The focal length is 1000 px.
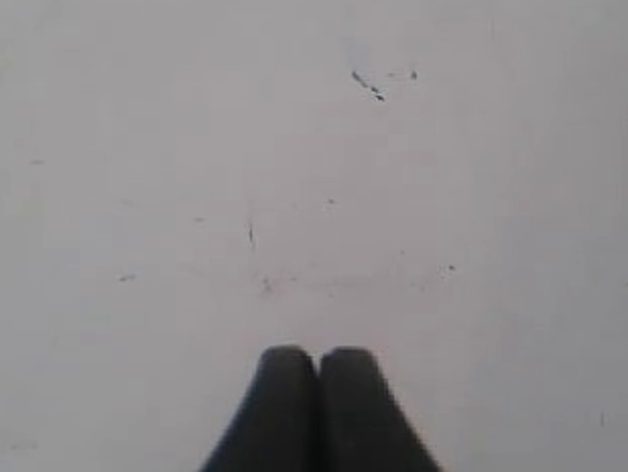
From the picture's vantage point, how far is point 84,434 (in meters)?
0.253

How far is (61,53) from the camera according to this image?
334 mm

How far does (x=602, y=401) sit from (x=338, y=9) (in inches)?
6.62

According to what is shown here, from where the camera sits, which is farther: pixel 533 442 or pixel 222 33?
pixel 222 33

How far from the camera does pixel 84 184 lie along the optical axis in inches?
11.95

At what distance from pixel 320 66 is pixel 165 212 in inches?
3.33

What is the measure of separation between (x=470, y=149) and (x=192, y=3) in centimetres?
11.3

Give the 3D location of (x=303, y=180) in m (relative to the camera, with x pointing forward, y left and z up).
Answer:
(0.318, 0.003, 0.018)

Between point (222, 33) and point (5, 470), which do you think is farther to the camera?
point (222, 33)

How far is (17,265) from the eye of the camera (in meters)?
0.282

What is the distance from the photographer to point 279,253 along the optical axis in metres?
0.300

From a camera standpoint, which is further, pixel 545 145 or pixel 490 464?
pixel 545 145

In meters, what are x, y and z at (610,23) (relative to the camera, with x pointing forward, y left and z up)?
(0.380, -0.114, 0.081)

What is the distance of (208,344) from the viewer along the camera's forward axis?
275 mm

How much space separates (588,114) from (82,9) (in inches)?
7.17

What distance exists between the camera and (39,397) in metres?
0.257

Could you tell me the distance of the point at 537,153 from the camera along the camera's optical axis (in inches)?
13.33

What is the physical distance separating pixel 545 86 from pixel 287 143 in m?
0.100

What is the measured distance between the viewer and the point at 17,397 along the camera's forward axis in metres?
0.257

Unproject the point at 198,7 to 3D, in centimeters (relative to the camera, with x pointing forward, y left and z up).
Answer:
(35.5, 4.2, 8.3)
